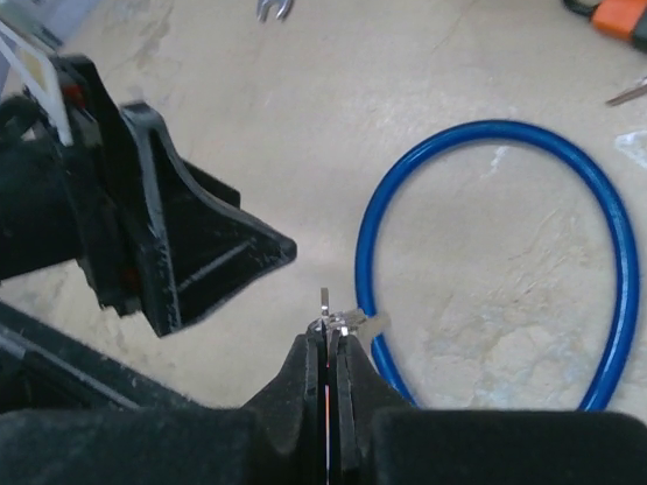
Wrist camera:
the spot at pixel column 527, row 4 depth from viewpoint: 32.8 cm
depth of the spot at pixel column 230, row 338: 41.3 cm
the spot at pixel column 25, row 405 distance to camera: 50.7 cm
